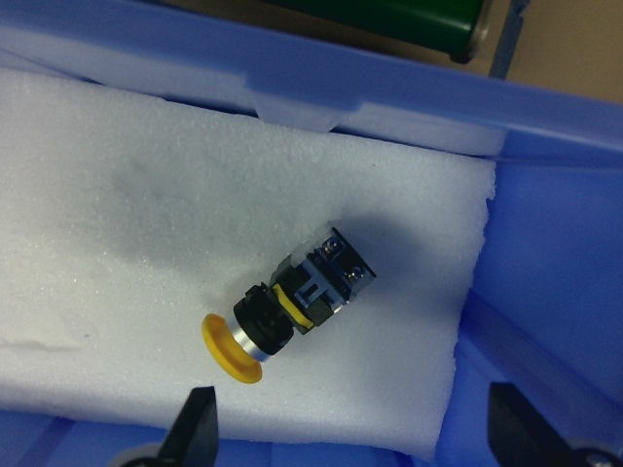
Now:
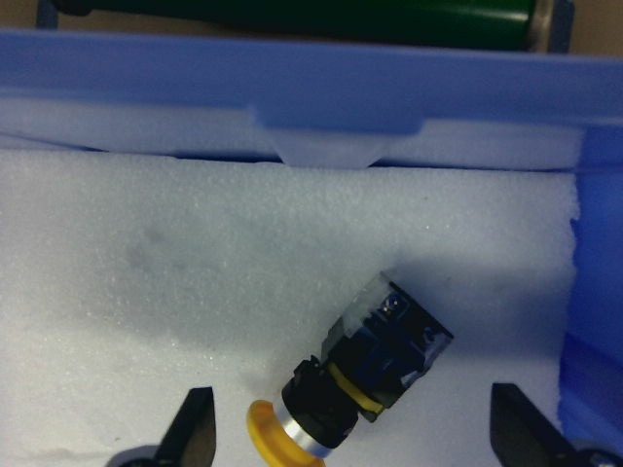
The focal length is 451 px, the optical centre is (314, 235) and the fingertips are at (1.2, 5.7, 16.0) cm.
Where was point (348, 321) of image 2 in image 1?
[294, 255]
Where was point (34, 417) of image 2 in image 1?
[13, 310]
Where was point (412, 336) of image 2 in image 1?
[344, 272]
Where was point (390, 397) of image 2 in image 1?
[321, 317]
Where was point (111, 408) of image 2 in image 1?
[83, 309]
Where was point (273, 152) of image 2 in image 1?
[251, 107]
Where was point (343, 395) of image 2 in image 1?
[283, 312]
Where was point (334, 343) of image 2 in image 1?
[281, 271]
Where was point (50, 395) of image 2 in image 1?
[29, 292]
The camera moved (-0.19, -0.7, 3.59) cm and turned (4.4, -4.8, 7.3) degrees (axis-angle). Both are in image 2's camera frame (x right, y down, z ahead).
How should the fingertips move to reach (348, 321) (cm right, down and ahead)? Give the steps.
Same point in image 1: (294, 255)
Lens distortion: small
With the camera's turn undone = (294, 255) rotated by (-4.4, 4.8, -7.3) degrees = (337, 290)
Parallax in y = 290 - 321 = -31 px
Pixels from centre = 290 - 235 = 55 px
Depth = (focal length * move down - pixels from centre * move ahead) / parallax = (451 * (-0.7) - 55 * 3.59) / (-31) = (-315.7 - 197.45) / (-31) = -513.15 / (-31) = 16.6 cm
Right of the camera = (x - centre x) * depth / focal length = (348 - 314) * 16.6 / 451 = 1.3 cm
Down from the camera = (y - centre y) * depth / focal length = (321 - 235) * 16.6 / 451 = 3.2 cm
From the fingertips = (right, down, depth) - fingertips = (1.3, 3.2, 16.6) - (1.2, 5.7, 16.0) = (0.1, -2.5, 0.6) cm
Between the fingers? no
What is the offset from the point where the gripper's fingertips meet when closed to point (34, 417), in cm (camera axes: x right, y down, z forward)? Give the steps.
Same point in image 1: (13, 310)
Lens distortion: small
With the camera's turn undone = (13, 310) rotated by (-4.4, 4.8, -7.3) degrees = (73, 376)
Parallax in y = 376 - 417 = -41 px
Pixels from centre = 376 - 235 = 141 px
Depth = (focal length * move down - pixels from centre * move ahead) / parallax = (451 * (-0.7) - 141 * 3.59) / (-41) = (-315.7 - 506.19) / (-41) = -821.89 / (-41) = 20.0 cm
Right of the camera = (x - centre x) * depth / focal length = (34 - 314) * 20.0 / 451 = -12.4 cm
Down from the camera = (y - centre y) * depth / focal length = (417 - 235) * 20.0 / 451 = 8.1 cm
From the fingertips = (right, down, depth) - fingertips = (-12.4, 8.1, 20.0) - (1.2, 5.7, 16.0) = (-13.6, 2.4, 4.0) cm
Between the fingers? no
